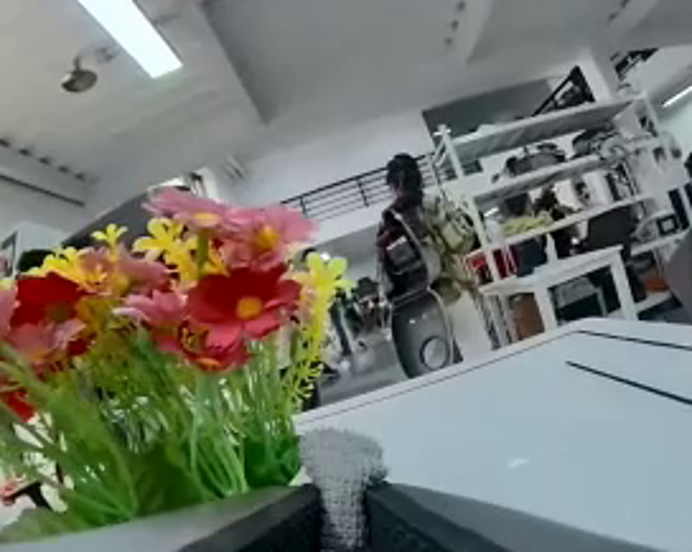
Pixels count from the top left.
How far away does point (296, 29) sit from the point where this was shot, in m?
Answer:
2.61
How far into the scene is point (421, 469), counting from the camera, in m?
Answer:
0.27
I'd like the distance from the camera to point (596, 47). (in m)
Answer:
3.35
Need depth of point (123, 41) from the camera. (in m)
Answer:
1.69
